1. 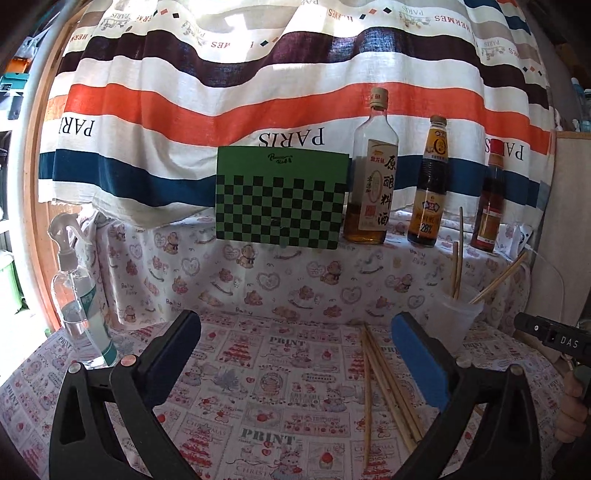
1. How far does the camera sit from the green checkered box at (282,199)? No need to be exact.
0.29 meters.
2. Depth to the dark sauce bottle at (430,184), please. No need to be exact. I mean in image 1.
0.33 meters.
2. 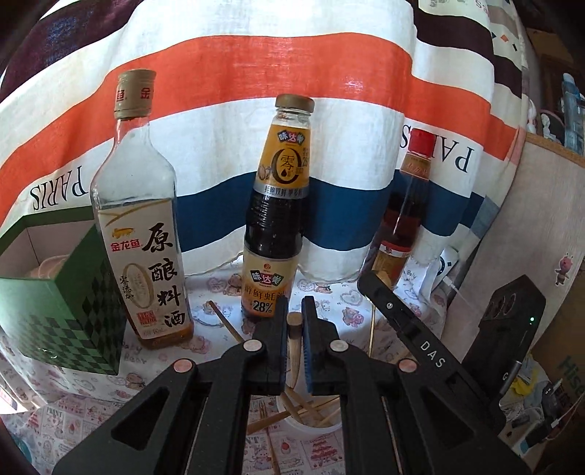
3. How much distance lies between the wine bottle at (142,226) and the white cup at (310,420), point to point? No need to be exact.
0.25 meters.
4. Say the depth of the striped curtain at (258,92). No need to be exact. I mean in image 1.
0.29 meters.
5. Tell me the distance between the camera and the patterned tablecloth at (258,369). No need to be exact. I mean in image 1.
0.26 meters.
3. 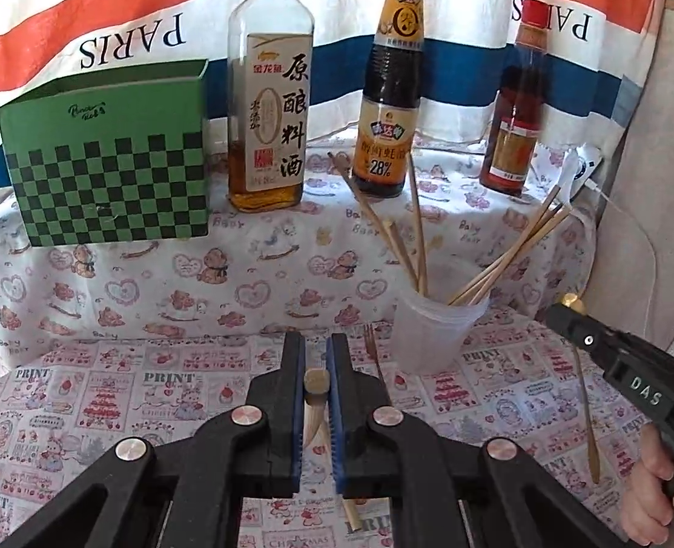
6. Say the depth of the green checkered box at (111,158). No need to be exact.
0.23 meters.
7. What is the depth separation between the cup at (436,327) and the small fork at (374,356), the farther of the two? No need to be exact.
0.07 meters.
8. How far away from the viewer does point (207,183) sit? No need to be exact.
0.28 meters.
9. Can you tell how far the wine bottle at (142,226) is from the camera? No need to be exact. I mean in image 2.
0.13 meters.
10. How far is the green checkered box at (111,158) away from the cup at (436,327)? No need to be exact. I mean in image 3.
0.31 meters.
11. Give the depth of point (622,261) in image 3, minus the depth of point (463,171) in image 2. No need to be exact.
0.20 meters.
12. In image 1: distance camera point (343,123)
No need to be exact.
0.34 meters.
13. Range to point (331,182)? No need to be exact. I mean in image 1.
0.28 meters.
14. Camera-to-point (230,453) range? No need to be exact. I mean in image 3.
0.06 meters.
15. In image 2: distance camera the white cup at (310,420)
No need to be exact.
0.19 meters.
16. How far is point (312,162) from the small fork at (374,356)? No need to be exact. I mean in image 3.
0.23 meters.
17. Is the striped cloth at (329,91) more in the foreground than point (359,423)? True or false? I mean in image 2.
False.
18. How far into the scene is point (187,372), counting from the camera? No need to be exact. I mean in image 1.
0.24 meters.
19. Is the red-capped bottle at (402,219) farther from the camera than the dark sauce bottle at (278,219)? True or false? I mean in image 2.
True.
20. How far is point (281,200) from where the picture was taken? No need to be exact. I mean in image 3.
0.34 meters.
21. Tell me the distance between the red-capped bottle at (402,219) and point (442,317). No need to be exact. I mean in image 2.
0.21 meters.
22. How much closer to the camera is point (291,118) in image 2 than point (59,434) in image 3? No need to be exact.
0.09 meters.
